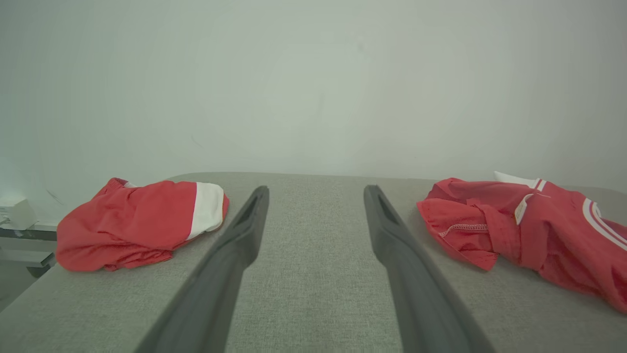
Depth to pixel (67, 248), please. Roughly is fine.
around 10 inches

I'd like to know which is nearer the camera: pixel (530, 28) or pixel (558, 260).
pixel (558, 260)

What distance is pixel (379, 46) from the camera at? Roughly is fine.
around 21 inches

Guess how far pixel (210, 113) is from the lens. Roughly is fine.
around 23 inches

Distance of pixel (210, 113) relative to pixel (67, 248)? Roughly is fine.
around 16 inches

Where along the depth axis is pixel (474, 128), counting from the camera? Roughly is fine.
around 24 inches

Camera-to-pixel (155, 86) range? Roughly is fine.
around 21 inches

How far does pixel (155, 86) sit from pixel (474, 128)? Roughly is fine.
around 31 inches

